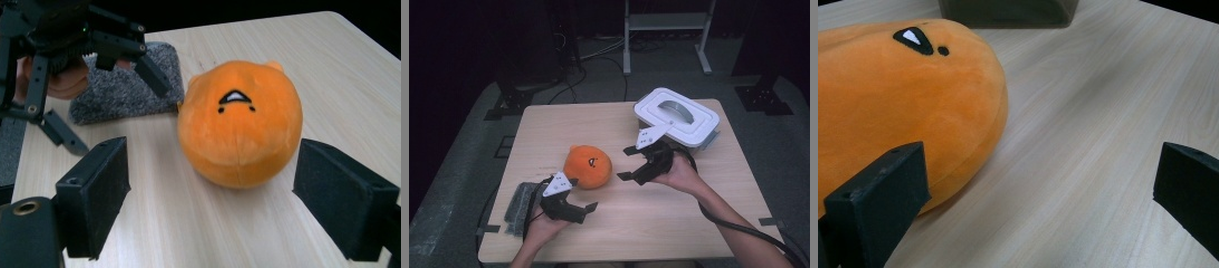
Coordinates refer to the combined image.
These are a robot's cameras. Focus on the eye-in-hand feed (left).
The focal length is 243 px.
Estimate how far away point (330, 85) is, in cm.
37.5
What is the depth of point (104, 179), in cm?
7.5
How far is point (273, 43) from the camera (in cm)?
44.5
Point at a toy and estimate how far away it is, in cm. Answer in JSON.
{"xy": [241, 124], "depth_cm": 19.3}
